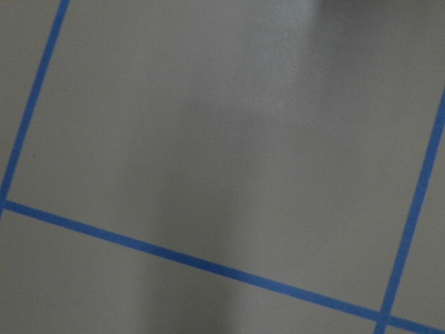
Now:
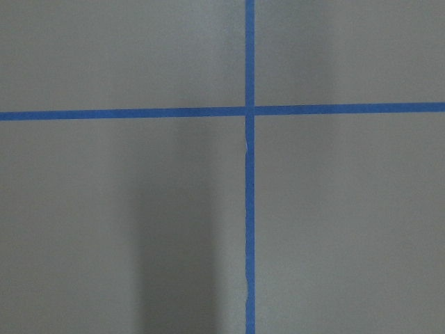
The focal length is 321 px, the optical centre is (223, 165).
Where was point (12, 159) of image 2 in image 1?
[105, 287]
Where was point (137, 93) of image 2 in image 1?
[266, 260]
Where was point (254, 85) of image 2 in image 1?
[397, 294]
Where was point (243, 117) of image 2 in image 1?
[374, 323]
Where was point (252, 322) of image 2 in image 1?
out of view
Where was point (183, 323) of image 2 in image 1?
out of view
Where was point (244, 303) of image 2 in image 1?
out of view
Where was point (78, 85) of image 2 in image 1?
[202, 229]
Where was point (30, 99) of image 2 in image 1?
[144, 228]
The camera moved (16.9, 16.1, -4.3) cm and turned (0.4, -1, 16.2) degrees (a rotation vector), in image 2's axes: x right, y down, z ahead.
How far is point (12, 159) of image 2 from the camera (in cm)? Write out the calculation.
In image 1: (105, 287)
Lens distortion: small
Corrected for the turn = (105, 287) rotated by (-0.4, 1, -16.2) degrees = (150, 316)
Parallax in y = 316 - 159 = 157 px
Pixels from centre = 316 - 165 = 151 px
Depth = (focal length * move down - pixels from centre * move ahead) / parallax = (321 * 16.1 - 151 * (-4.3)) / 157 = (5168.1 - (-649.3)) / 157 = 5817.4 / 157 = 37.1 cm
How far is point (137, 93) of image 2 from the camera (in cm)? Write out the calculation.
In image 1: (266, 260)
Lens distortion: small
Corrected for the turn = (266, 260) rotated by (-0.4, 1, -16.2) degrees = (297, 246)
Parallax in x = 297 - 137 = 160 px
Pixels from centre = 297 - 223 = 74 px
Depth = (focal length * move right - pixels from centre * move ahead) / parallax = (321 * 16.9 - 74 * (-4.3)) / 160 = (5424.9 - (-318.2)) / 160 = 5743.1 / 160 = 35.9 cm
